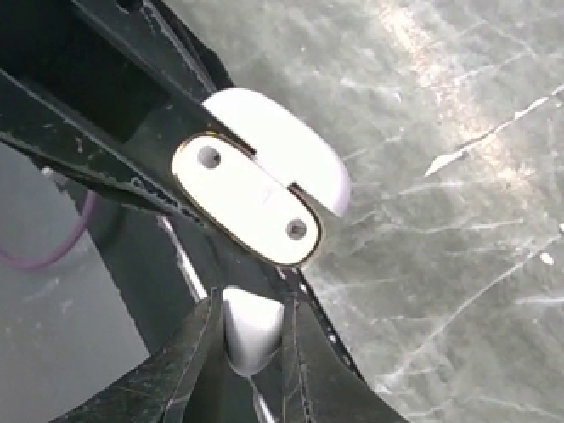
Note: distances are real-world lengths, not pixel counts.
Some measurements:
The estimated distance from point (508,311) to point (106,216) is 0.282 metres.
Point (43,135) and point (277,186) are 0.075 metres apart.
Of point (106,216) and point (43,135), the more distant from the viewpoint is point (106,216).
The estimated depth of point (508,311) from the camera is 0.403 metres.
